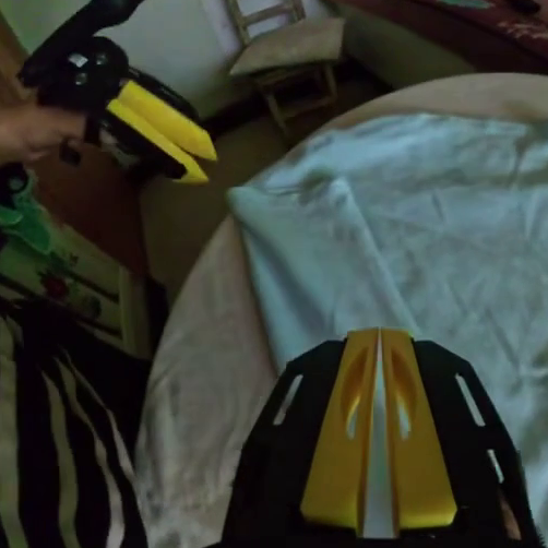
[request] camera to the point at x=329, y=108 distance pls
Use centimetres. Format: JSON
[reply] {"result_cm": 149.7}
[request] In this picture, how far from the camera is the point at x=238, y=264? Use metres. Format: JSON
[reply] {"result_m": 0.305}
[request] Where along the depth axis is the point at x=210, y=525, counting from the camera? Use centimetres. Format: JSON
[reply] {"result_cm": 20.3}
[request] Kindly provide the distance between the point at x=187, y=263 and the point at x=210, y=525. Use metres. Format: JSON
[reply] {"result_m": 1.344}
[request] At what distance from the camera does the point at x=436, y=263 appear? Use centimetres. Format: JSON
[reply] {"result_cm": 22.3}
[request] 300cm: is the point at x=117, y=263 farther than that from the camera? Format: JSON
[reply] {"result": false}
